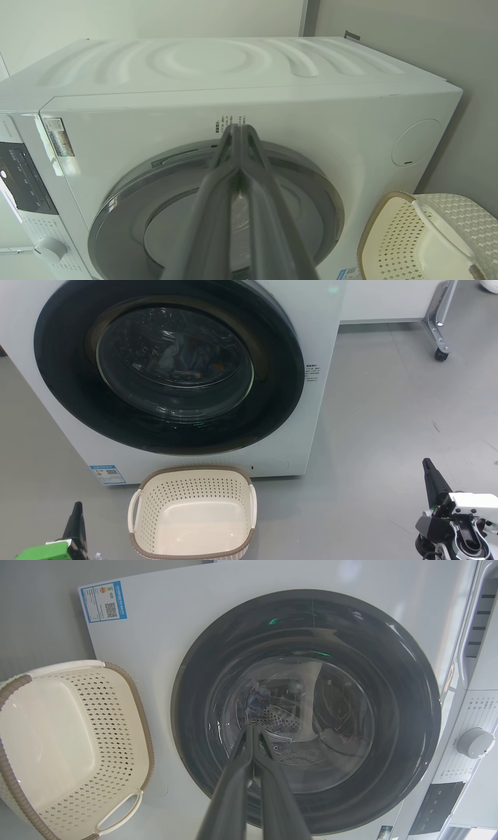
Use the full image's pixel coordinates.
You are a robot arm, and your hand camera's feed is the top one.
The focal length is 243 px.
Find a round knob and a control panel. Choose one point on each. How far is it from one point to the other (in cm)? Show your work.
Round knob: pixel (49, 248), depth ≈ 38.7 cm
Control panel: pixel (17, 174), depth ≈ 33.0 cm
Gap across the image ≈ 13.8 cm
Depth gap = 38.7 - 33.0 = 5.7 cm
Distance = sqrt(gap across the image^2 + depth gap^2) = sqrt(13.8^2 + 5.7^2) = 14.9 cm
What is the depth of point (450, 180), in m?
0.443
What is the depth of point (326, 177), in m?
0.409
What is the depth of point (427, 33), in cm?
49.4
